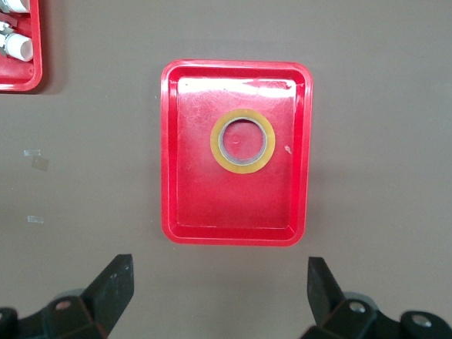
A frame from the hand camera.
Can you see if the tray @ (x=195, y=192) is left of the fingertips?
yes

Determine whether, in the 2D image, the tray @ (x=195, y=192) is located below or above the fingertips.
above

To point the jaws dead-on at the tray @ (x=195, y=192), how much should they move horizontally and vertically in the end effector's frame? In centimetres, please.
left 7.6 cm and down 5.7 cm

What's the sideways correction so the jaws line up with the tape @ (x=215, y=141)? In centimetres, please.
left 3.2 cm

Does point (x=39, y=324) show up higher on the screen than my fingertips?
no

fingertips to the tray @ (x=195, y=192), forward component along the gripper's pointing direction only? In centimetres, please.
40.1 cm

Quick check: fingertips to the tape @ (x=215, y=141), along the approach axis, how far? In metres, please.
0.350 m

